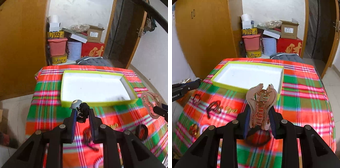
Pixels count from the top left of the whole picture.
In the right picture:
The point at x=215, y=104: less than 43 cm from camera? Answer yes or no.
yes
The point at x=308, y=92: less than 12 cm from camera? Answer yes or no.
no
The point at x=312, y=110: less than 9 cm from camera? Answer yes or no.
no
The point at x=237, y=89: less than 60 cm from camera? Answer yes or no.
yes
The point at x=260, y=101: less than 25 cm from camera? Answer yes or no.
yes
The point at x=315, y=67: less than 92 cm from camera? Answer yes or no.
no
